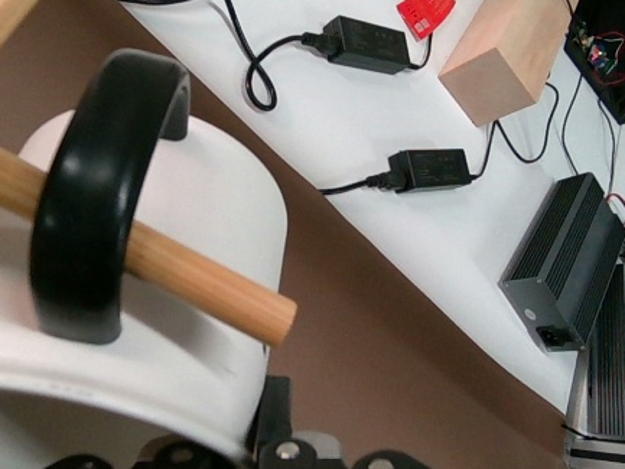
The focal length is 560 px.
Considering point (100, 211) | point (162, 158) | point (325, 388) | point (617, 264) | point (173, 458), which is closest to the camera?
point (100, 211)

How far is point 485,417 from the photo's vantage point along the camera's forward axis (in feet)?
2.138

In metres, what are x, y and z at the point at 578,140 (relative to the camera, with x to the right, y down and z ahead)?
(0.447, -0.159, 0.952)

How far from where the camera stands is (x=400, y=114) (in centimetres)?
67.5

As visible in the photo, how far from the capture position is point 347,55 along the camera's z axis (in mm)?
610

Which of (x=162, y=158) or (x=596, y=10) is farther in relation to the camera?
(x=596, y=10)

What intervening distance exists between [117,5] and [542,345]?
648mm

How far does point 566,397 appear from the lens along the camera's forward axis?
76.2cm

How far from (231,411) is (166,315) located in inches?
1.02

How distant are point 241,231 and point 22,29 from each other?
1.201ft

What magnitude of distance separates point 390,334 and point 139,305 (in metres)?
0.491

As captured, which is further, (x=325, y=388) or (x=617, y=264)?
(x=617, y=264)

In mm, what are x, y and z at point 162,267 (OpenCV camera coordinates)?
(-27, 6, 100)

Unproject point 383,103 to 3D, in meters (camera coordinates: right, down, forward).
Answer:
(0.083, -0.156, 0.659)

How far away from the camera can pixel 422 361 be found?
608 mm

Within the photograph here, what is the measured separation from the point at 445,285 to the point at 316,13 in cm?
34.5

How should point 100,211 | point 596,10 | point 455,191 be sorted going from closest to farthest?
point 100,211 < point 455,191 < point 596,10

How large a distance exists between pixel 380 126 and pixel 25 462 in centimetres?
54.5

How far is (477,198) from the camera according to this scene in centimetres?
73.3

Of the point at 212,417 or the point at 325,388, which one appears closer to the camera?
the point at 212,417

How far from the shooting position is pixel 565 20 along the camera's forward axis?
814 mm

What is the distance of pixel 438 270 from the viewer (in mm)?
658

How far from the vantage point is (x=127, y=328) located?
114 millimetres
